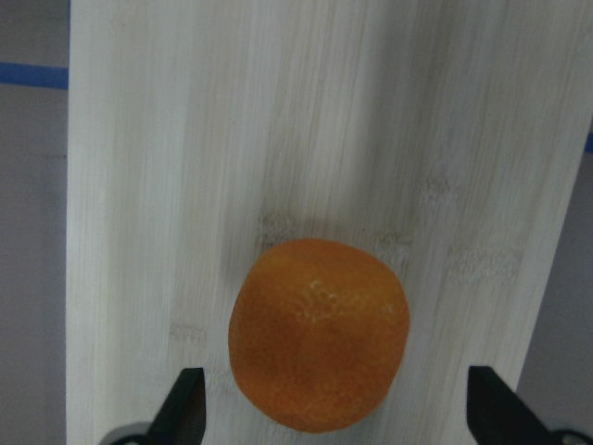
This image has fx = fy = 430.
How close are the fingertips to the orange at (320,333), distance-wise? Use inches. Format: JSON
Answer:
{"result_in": 1.1}
